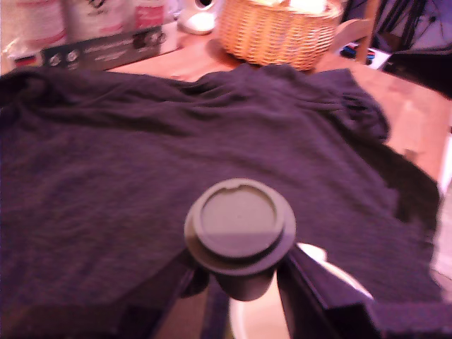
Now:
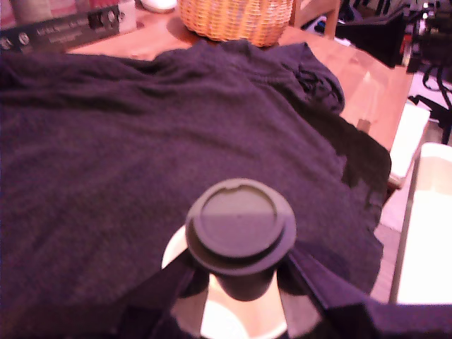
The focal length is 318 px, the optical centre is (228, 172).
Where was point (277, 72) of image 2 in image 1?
[321, 98]
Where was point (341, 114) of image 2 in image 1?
[388, 144]
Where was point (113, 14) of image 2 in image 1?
[156, 35]
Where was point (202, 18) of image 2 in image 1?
[241, 41]
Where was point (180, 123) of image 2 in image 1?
[224, 147]
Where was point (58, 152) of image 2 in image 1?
[105, 173]
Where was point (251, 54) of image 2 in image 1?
[294, 79]
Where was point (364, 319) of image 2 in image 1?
on the gripper
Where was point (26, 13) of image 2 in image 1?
[75, 31]
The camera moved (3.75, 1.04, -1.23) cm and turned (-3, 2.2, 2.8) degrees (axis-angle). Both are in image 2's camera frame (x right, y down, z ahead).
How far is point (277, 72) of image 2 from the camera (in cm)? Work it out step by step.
Same point in image 1: (321, 98)
Lens distortion: small
Corrected for the turn = (321, 98) rotated by (3, -2.2, -2.8) degrees = (305, 77)
Shift in x = 305 - 277 = 28 px
Pixels from centre = 305 - 228 = 77 px
Depth = (focal length · move right - pixels from centre · move ahead) / shift = (318 · 3.75 - 77 · (-1.23)) / 28 = (1192.5 - (-94.71)) / 28 = 1287.21 / 28 = 46.0 cm
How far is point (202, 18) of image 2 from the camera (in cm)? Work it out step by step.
Same point in image 1: (241, 41)
Lens distortion: small
Corrected for the turn = (241, 41) rotated by (3, -2.2, -2.8) degrees = (222, 21)
Shift in x = 222 - 202 = 20 px
Pixels from centre = 222 - 228 = -6 px
Depth = (focal length · move right - pixels from centre · move ahead) / shift = (318 · 3.75 - (-6) · (-1.23)) / 20 = (1192.5 - 7.38) / 20 = 1185.12 / 20 = 59.3 cm
